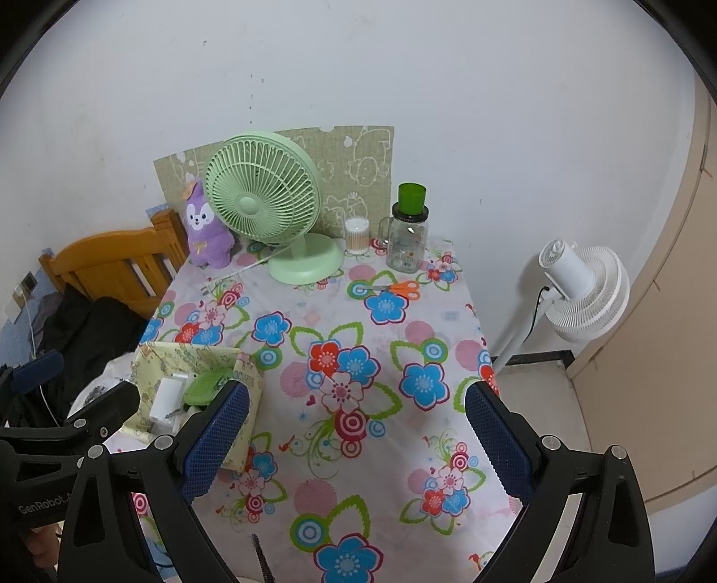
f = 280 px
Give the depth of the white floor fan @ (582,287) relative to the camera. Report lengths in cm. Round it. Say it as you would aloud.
fifty-three centimetres
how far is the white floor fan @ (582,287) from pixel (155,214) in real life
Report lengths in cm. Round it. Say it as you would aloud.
one hundred fourteen centimetres
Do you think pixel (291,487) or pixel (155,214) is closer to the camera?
pixel (291,487)
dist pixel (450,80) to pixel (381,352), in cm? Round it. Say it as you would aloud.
fifty-six centimetres
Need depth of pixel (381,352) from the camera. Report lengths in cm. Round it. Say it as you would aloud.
forty-six centimetres
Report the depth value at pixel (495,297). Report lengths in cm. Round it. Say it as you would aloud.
eighty-five centimetres
